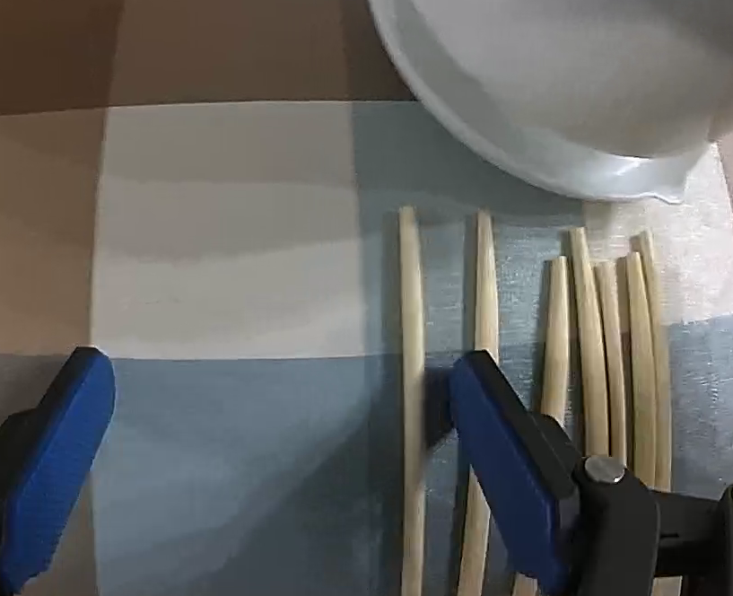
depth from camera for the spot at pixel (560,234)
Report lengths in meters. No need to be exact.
Roughly 0.14 meters.
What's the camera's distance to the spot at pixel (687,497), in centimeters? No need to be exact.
Depth: 8 centimeters.
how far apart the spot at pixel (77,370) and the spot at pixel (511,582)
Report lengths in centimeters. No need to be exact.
Best guess: 11 centimeters.
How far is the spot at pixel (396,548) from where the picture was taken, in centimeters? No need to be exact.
That's 12 centimeters.
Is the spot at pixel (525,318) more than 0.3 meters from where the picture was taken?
No
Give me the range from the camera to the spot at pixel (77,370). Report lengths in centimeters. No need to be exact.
10 centimeters, roughly.
